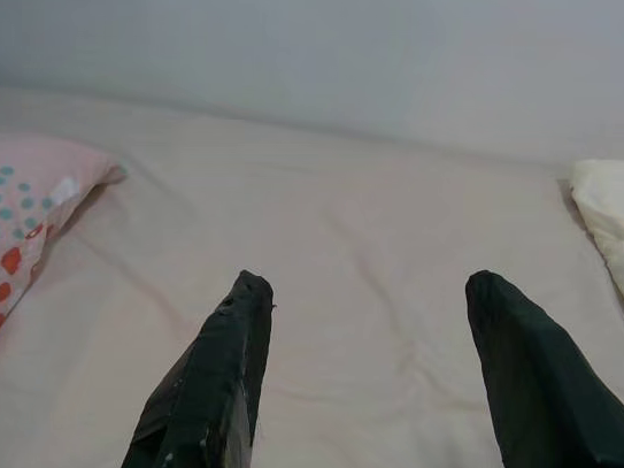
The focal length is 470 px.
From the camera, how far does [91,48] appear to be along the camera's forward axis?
0.881 m

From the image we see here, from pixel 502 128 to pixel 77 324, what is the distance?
2.437 ft

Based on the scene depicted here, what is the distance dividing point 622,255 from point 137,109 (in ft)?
2.741

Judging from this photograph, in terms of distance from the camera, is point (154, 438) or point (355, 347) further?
point (355, 347)

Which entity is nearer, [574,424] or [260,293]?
[574,424]

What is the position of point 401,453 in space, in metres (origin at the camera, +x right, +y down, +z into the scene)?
(0.084, 0.207, 0.436)

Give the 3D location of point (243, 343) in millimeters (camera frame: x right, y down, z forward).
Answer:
(-11, 17, 75)

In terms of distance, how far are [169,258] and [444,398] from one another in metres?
0.373

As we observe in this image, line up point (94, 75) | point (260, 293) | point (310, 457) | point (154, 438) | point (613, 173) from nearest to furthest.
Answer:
1. point (154, 438)
2. point (260, 293)
3. point (310, 457)
4. point (613, 173)
5. point (94, 75)

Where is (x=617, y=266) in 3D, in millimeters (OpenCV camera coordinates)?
(419, 44, 637)

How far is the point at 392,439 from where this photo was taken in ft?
1.463

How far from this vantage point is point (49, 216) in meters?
0.573

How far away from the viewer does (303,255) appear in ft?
2.081

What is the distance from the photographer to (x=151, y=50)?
0.867 metres

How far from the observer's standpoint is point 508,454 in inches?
3.10

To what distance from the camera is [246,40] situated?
2.744 ft

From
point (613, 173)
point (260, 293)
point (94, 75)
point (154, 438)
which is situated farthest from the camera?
point (94, 75)

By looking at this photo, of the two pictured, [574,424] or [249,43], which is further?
[249,43]

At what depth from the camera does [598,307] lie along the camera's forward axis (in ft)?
1.970

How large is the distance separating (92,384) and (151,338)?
0.239 ft

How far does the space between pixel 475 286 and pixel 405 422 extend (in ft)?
1.316

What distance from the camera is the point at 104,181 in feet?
2.282

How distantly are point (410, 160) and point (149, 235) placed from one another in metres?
0.467
